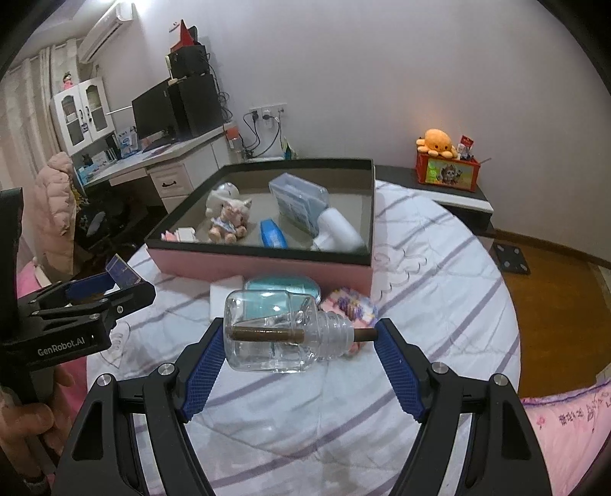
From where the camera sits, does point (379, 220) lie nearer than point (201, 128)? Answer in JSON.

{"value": true}

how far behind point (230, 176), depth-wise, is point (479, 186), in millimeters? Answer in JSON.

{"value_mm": 648}

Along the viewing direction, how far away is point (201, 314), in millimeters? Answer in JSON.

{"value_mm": 235}

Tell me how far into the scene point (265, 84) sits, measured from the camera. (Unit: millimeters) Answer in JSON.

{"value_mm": 1078}

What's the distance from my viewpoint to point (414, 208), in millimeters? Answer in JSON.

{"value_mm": 322}

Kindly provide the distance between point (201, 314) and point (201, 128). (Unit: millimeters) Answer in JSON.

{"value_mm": 1266}

